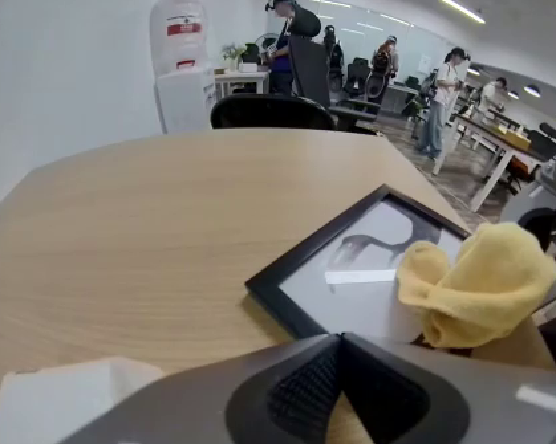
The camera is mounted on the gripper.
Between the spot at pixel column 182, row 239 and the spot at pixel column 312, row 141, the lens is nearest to the spot at pixel column 182, row 239.
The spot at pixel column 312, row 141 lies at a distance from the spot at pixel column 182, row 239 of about 10.8 inches.
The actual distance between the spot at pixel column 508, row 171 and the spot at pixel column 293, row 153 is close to 127.7 inches.
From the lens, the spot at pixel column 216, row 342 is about 4.7 inches away.
